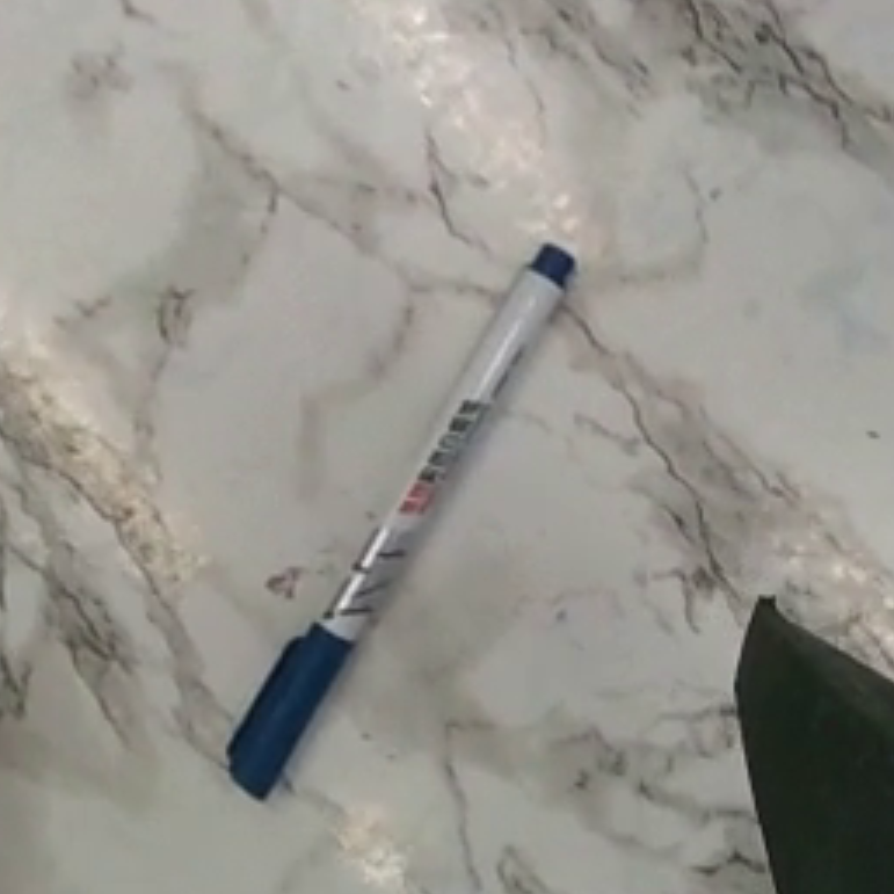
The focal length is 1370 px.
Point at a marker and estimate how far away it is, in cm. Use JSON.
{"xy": [304, 676], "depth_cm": 30.9}
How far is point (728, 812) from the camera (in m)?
0.304
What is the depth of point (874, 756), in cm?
10.8
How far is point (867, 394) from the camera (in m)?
0.302
